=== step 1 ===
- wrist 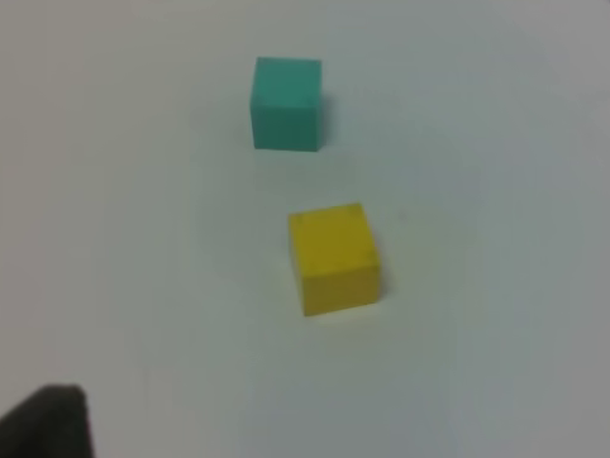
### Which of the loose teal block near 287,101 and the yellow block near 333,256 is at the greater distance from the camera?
the loose teal block

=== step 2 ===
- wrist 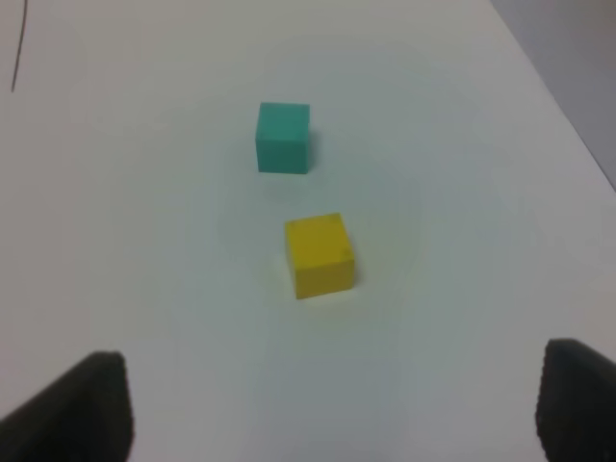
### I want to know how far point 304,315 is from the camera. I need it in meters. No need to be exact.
0.41 m

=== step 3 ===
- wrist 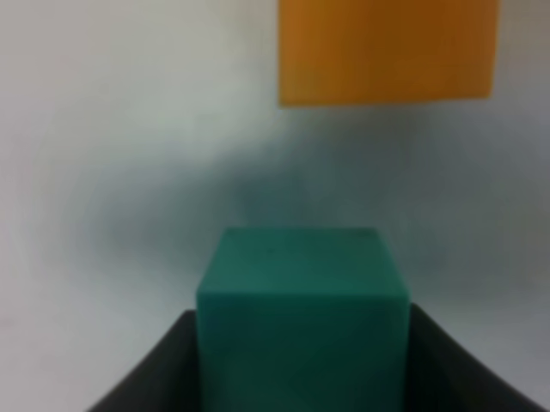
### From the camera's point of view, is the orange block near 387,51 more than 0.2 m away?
no

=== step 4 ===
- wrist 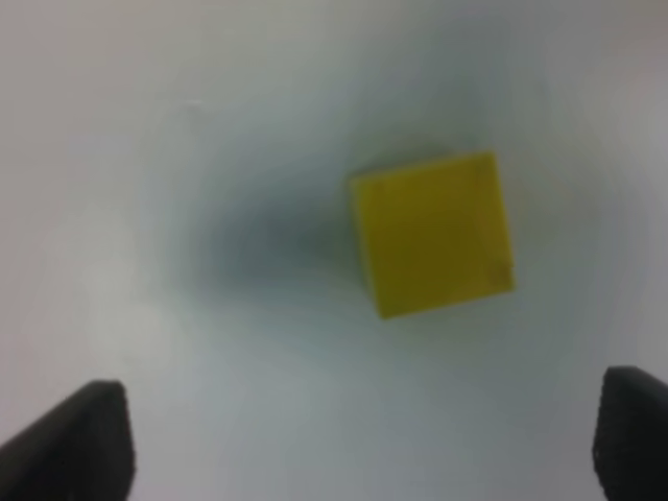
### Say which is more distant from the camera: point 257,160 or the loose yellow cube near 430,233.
point 257,160

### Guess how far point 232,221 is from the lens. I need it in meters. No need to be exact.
0.21 m

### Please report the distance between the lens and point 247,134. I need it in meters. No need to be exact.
0.21 m

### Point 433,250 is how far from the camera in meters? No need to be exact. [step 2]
0.45 m

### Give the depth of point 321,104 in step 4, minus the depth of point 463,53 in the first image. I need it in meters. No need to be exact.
-0.35 m

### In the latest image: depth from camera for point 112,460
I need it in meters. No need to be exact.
0.11 m

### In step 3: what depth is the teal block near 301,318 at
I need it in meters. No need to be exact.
0.11 m

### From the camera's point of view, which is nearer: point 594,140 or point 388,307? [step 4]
point 388,307

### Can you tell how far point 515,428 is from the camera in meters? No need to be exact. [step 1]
0.38 m

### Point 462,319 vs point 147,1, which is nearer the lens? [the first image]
point 462,319

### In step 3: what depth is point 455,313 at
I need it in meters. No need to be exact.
0.17 m

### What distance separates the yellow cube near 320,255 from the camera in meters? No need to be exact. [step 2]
0.40 m

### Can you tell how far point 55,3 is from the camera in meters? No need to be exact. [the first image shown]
0.59 m

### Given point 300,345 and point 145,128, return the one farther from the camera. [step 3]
point 145,128

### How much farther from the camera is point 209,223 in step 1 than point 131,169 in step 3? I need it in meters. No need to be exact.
0.30 m

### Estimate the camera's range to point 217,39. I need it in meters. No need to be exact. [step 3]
0.15 m

